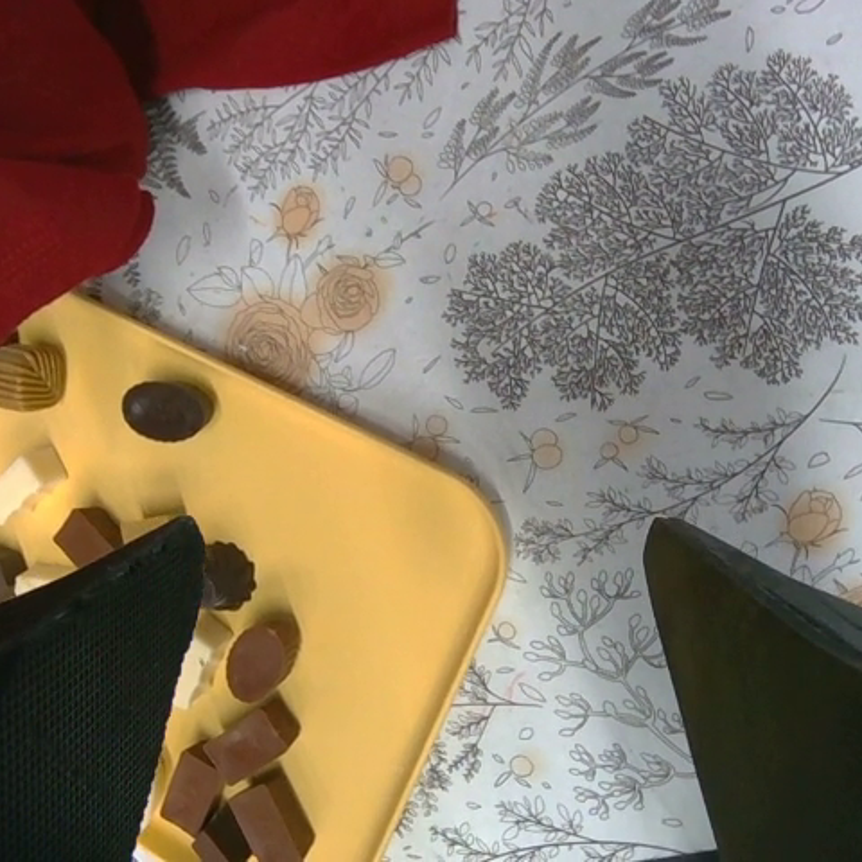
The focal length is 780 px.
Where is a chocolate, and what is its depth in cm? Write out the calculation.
Location: (263, 654)
Edges: (240, 700), (281, 618)
Span in the image = √((281 − 240)² + (700 − 618)²) = 92 px
True span ≈ 3.6 cm
Distance from the camera = focal length × true span / span in the image = 780 × 3.6 / 92 = 30.5 cm
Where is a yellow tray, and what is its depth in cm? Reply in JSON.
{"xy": [369, 534], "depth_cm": 30.9}
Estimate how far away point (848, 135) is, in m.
0.246
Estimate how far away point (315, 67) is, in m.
0.294
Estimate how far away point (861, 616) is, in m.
0.095
